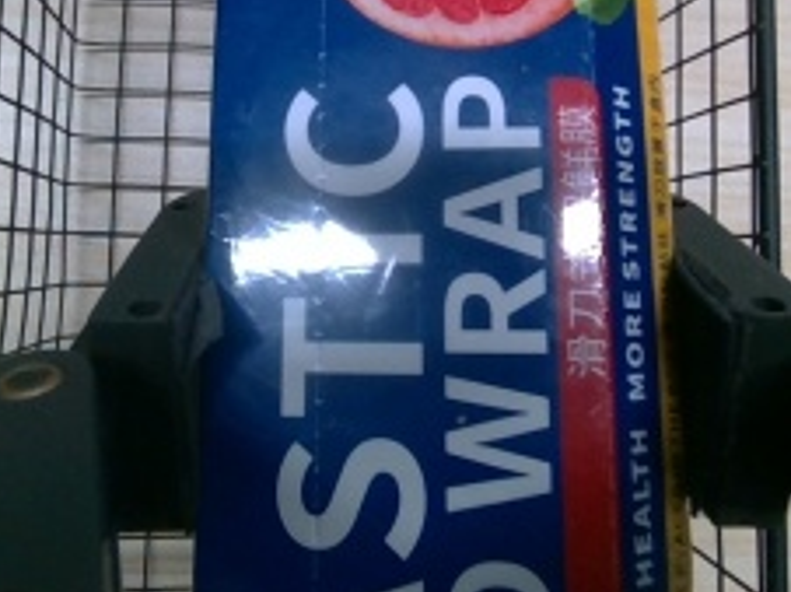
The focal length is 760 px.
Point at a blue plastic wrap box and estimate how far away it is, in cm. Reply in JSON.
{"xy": [432, 211], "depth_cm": 6.9}
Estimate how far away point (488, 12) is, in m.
0.071
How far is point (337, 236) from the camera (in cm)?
6.9
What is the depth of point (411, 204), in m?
0.069
